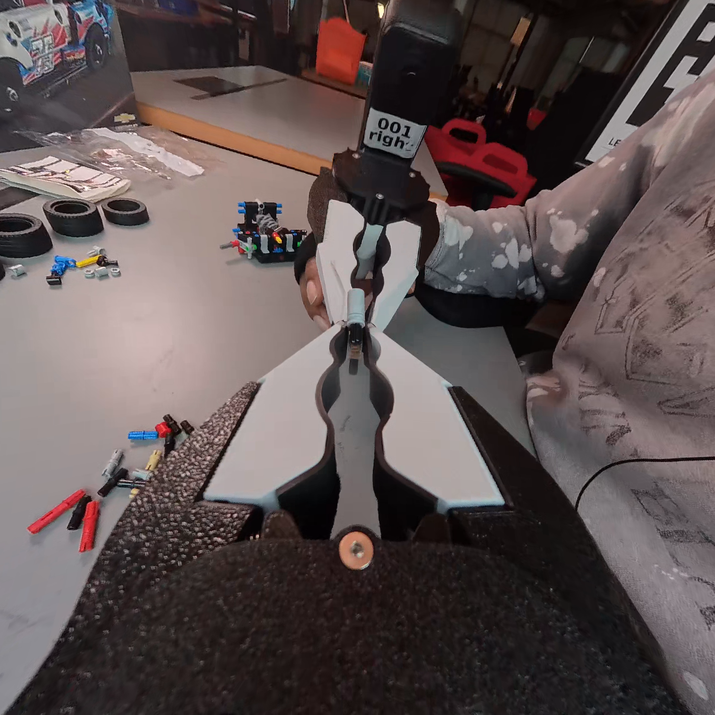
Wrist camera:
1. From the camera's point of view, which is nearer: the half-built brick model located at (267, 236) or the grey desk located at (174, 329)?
The grey desk
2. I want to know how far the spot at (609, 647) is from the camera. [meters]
0.04 m
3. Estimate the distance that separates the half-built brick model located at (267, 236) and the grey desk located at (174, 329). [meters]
0.16 m
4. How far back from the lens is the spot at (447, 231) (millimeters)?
317 mm
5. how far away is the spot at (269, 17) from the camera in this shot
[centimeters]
309 cm
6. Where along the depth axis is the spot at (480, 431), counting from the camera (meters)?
0.08 m
